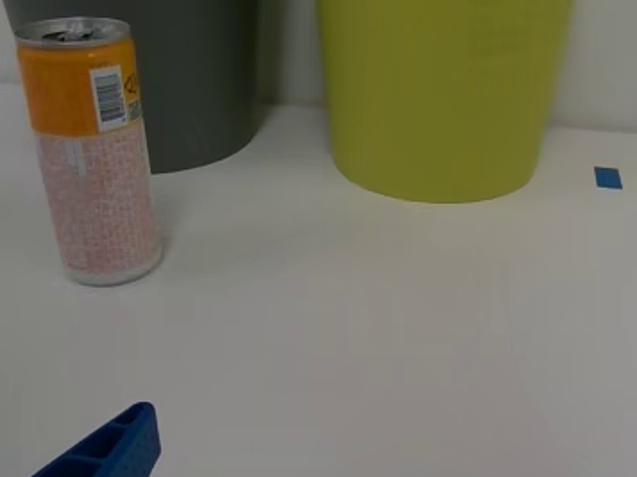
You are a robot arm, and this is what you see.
[request] the depth at the orange can in millimetres? Answer in a sentence.
[reply] From the viewpoint of this photo, the orange can is 330 mm away.
[request] Estimate the actual length of the orange can. In millimetres, please. Answer in a sentence.
[reply] The physical length of the orange can comes to roughly 139 mm.
